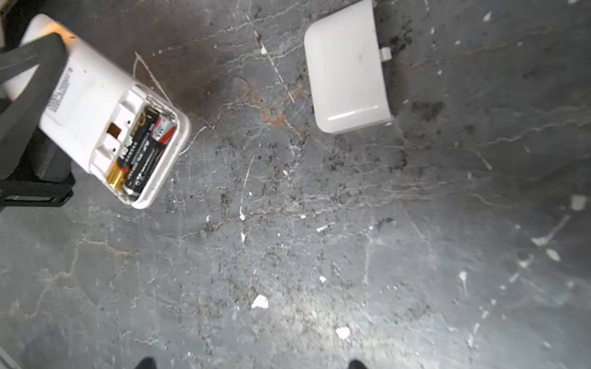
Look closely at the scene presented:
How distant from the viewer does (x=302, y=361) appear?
0.197 m

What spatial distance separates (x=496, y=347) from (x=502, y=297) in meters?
0.020

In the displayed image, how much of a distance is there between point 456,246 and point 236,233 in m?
0.121

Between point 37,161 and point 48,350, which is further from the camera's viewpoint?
point 48,350

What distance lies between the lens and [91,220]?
284 mm

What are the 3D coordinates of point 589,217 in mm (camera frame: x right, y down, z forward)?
(107, 11, 140)

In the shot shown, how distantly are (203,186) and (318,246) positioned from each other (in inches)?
3.43

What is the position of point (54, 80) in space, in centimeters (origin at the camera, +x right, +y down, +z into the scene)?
(-13.4, -5.4, 17.1)

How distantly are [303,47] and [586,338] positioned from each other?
0.168 metres

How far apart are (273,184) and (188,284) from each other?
98mm

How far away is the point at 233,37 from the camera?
20.5 centimetres

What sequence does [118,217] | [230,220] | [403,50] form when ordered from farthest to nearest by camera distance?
[118,217] > [230,220] > [403,50]

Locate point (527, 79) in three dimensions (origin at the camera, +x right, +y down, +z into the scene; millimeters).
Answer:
(89, -39, 145)

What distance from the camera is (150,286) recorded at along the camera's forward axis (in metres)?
0.252

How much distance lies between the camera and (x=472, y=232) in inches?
6.17

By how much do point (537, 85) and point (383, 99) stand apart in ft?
0.184

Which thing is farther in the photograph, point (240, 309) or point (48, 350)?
point (48, 350)

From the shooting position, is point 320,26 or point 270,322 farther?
point 270,322

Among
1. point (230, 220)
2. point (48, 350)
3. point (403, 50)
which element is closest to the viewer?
point (403, 50)

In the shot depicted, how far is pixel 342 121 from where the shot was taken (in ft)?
0.553

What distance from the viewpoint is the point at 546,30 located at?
0.467 ft

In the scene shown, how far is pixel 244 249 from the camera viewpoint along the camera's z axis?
21.0 centimetres

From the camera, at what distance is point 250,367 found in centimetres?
21.3
